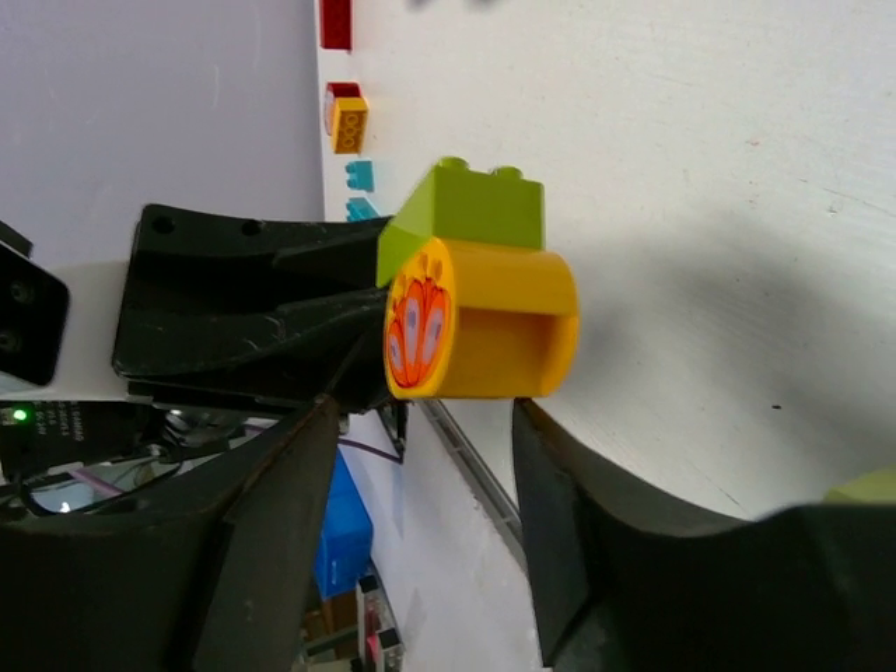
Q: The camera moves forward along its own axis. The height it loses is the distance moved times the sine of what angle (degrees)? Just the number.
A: 23
